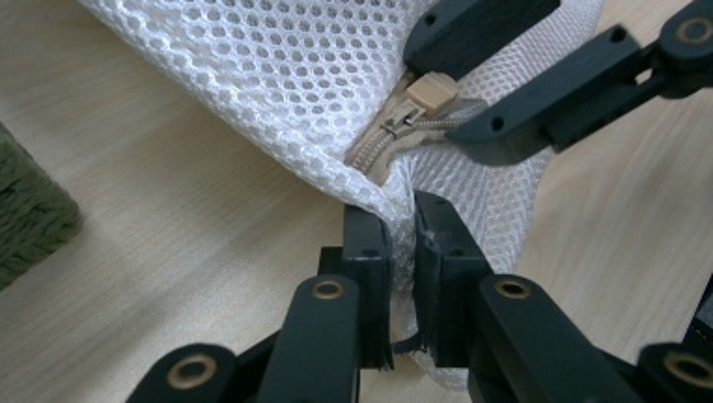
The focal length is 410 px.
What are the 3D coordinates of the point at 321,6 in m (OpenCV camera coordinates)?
(-0.009, -0.053, 0.109)

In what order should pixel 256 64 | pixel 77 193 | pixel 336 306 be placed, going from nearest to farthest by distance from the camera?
pixel 336 306 < pixel 256 64 < pixel 77 193

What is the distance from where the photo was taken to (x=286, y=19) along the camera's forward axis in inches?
3.98

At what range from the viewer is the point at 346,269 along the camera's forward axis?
0.07m

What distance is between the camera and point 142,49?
0.09m

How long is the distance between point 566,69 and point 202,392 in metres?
0.09

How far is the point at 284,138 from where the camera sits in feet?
0.28

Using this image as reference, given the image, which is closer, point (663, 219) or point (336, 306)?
point (336, 306)

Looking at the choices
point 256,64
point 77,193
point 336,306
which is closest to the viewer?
point 336,306

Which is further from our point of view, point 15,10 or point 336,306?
point 15,10

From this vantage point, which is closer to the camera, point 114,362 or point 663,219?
point 114,362

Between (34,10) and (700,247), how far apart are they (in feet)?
0.96

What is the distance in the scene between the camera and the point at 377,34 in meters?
0.11

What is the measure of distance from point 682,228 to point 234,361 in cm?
19.7

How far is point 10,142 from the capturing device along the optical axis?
3.55 inches

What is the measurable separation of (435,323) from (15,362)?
4.47 inches

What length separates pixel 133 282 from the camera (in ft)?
0.41

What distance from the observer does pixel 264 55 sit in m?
0.10

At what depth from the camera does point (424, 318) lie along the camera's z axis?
8.2 cm

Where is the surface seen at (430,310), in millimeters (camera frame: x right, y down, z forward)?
(14, 21, 77)

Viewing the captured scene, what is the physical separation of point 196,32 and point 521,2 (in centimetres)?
9.2

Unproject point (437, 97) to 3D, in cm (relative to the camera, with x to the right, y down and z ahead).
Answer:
(2.0, -2.6, 10.0)

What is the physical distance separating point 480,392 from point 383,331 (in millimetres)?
19
